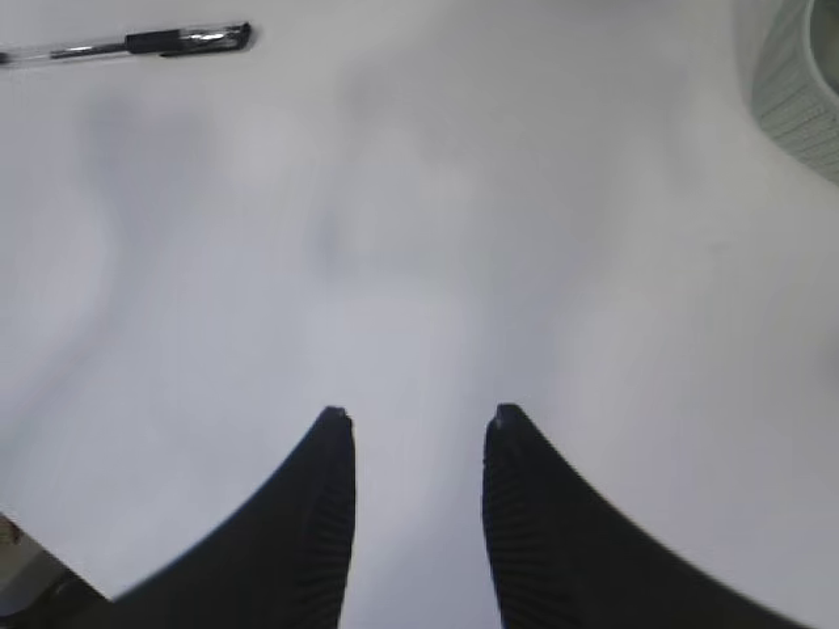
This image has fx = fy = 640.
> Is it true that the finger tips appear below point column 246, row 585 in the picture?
No.
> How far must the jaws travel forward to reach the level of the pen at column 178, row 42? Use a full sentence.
In the pointing direction, the distance still to close between the jaws and the pen at column 178, row 42 is 274 mm.
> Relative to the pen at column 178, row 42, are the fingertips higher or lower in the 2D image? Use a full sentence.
In the 2D image, the fingertips appear lower than the pen at column 178, row 42.
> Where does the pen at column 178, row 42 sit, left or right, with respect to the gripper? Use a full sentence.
The lateral correction needed for the pen at column 178, row 42 is to the left.
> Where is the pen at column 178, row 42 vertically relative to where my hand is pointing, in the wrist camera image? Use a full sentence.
In the gripper frame, the pen at column 178, row 42's up/down displacement from the approach line is 50 mm up.
